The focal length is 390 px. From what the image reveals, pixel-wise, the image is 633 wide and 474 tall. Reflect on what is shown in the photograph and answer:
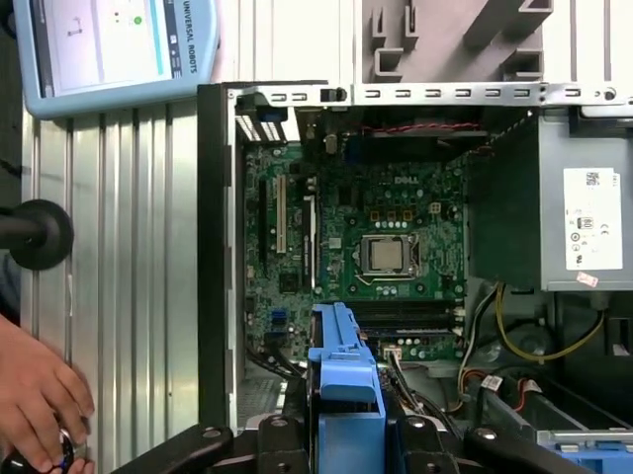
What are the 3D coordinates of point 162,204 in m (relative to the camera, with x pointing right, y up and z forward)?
(-0.181, 0.043, 0.459)

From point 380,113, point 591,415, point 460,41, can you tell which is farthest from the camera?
point 460,41

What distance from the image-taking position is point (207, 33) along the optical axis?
417 mm

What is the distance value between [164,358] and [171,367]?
0.01 meters

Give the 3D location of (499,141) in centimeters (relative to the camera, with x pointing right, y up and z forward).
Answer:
(17.1, 9.3, 36.3)

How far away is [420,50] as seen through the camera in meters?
0.45

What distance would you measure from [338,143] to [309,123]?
0.07m

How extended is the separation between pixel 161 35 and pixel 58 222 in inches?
9.65

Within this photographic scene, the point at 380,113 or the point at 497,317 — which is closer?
the point at 380,113

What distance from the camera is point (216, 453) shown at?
0.10 meters

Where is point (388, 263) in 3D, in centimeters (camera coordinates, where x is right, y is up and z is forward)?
(7.9, -2.4, 43.1)

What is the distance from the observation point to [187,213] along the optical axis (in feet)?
1.50

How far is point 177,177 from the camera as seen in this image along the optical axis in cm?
45.9

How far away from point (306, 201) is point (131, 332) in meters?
0.27

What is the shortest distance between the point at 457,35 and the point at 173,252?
0.42 meters

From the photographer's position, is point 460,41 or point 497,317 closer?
point 497,317

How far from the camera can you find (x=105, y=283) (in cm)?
46.1

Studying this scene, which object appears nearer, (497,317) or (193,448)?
(193,448)

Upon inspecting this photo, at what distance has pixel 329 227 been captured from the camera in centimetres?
43.8

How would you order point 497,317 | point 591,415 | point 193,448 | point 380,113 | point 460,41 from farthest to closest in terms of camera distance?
point 460,41, point 497,317, point 591,415, point 380,113, point 193,448

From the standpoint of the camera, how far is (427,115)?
11.55 inches

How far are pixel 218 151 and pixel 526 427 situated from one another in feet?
1.03

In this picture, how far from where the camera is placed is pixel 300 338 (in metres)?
0.44
